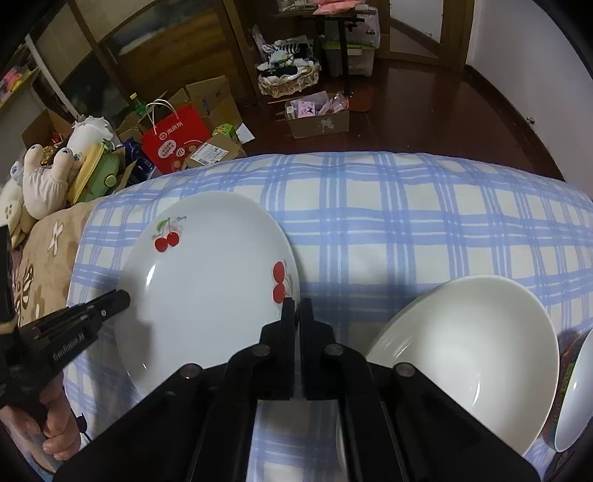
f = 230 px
Need depth of pixel 337,178 from the camera. (Unit: m)
0.185

Depth of pixel 405,168 from the viewer, in m?
0.182

Estimate the distance that separates pixel 337,178 and pixel 405,168. (Unit: m)
0.066

I want to know how far pixel 347,153 is from pixel 301,243. (Unit: m)
0.118

